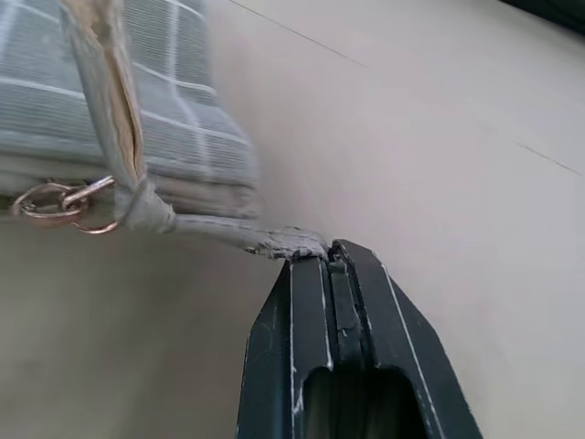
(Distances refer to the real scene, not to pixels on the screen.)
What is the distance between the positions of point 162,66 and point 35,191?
0.07 metres

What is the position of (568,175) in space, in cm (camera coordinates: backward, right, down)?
(-19.2, 15.1, -2.4)

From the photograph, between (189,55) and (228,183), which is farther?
(189,55)

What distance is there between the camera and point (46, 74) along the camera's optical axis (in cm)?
9.3

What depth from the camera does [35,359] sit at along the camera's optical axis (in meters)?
0.08

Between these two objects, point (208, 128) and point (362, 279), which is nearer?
point (362, 279)

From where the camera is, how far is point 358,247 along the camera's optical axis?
0.275 ft

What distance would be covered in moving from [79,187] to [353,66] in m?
0.15

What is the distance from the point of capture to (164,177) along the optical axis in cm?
8.5

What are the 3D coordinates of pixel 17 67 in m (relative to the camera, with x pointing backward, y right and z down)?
(-0.095, -0.072, -0.040)

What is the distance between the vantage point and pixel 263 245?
0.278 ft

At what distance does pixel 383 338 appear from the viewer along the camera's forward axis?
60 mm

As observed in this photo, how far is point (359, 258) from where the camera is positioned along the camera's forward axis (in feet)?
0.26

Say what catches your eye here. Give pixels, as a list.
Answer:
- small coppery split ring (47, 203)

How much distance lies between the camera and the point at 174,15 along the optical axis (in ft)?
0.47

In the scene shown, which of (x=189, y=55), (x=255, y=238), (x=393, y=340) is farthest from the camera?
(x=189, y=55)

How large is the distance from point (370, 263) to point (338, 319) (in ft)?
0.06
